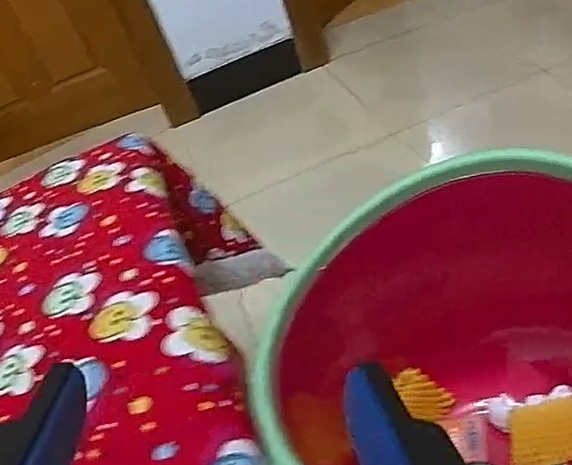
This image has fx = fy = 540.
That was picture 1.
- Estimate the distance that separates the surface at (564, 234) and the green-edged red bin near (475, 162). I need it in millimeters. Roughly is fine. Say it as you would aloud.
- Seventy-five millimetres.
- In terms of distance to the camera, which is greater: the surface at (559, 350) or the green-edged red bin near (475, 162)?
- The surface at (559, 350).
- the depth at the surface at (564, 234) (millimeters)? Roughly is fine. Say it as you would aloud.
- Three hundred eleven millimetres.
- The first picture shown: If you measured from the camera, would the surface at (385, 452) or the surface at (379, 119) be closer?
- The surface at (385, 452).
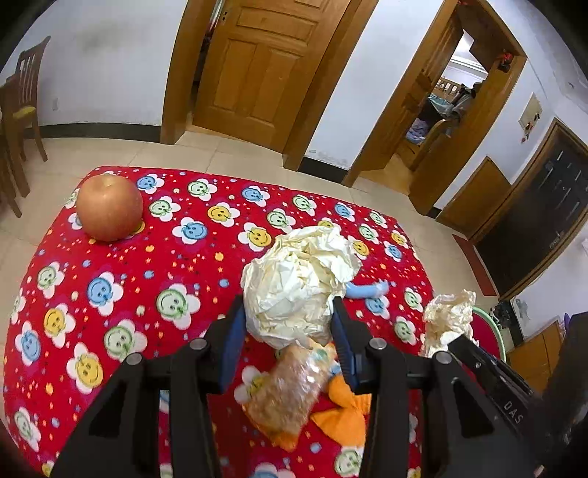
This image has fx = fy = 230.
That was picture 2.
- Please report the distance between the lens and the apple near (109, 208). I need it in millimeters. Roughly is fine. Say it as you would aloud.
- One hundred fifty-six millimetres.
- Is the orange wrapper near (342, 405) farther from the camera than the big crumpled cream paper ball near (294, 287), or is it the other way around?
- The orange wrapper.
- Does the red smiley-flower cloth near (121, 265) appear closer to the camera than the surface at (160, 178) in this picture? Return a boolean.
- True
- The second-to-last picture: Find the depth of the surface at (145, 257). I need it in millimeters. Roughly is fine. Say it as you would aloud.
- Three hundred fifteen millimetres.
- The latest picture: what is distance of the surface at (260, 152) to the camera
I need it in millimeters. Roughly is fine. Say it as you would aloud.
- One thousand five hundred sixteen millimetres.
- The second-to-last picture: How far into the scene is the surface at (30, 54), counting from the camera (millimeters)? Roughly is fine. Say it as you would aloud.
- One thousand five hundred sixty-three millimetres.
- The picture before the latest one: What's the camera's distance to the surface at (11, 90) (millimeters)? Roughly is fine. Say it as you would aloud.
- One thousand six hundred thirty-six millimetres.
